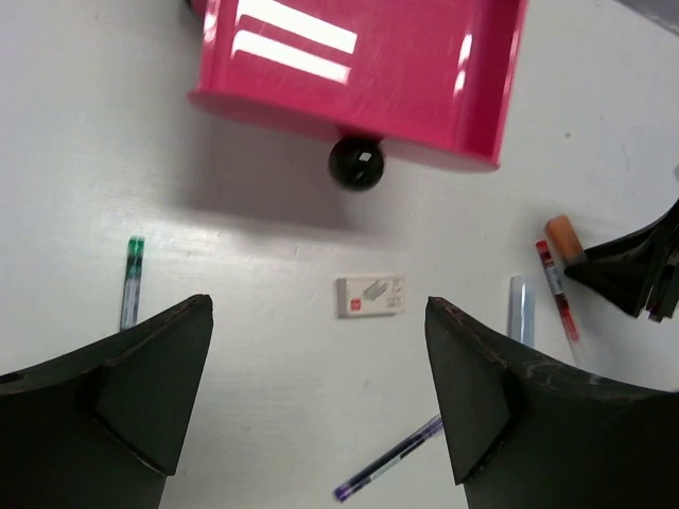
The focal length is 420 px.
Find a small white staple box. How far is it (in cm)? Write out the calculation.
Pixel: (362, 296)
Endpoints: (338, 297), (404, 295)
Span in the image = sqrt((404 - 338)**2 + (297 - 295)**2) = 66 px
True span ~ 5.6 cm
Depth = focal length * true span / span in the image = 420 * 5.6 / 66 = 35.6 cm
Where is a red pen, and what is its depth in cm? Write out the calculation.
Pixel: (543, 249)
Endpoints: (540, 240), (581, 359)
Span in the image = sqrt((581 - 540)**2 + (359 - 240)**2) = 126 px
True span ~ 13.4 cm
Depth = focal length * true span / span in the image = 420 * 13.4 / 126 = 44.7 cm
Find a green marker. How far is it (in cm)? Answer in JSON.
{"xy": [135, 246], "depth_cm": 27.9}
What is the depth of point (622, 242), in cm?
41.5
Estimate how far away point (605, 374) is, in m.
0.462
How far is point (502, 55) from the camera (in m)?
0.246
